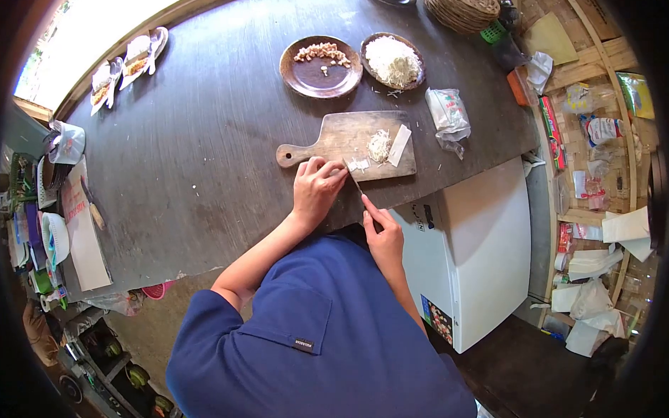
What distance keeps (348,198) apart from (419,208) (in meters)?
0.43

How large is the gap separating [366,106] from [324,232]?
0.32m

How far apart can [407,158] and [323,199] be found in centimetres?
23.5

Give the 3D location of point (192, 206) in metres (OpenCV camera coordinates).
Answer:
(-0.337, -0.003, 0.441)

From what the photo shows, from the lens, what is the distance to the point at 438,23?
494mm

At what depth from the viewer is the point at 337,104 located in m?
0.48

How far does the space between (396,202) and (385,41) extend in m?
0.44

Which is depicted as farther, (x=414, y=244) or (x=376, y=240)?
(x=414, y=244)

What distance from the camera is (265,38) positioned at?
422 mm

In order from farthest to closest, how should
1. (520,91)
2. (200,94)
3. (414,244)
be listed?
1. (414,244)
2. (520,91)
3. (200,94)

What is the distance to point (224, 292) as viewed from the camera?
0.37m

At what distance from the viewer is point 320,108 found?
1.547 feet

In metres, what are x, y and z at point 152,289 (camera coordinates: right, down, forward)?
(-1.355, 0.624, 1.120)

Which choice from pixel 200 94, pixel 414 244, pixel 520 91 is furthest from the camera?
pixel 414 244

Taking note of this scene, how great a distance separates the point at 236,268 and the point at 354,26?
2.257ft

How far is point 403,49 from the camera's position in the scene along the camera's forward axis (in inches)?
17.57

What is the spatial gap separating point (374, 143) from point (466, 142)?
313 millimetres

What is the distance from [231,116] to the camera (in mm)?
434

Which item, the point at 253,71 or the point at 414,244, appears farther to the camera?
the point at 414,244

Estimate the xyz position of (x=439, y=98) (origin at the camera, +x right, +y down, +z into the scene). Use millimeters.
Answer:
(276, -286, 470)

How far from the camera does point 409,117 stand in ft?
1.66

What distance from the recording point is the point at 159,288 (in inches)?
44.85

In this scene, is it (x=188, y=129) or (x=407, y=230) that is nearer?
(x=188, y=129)
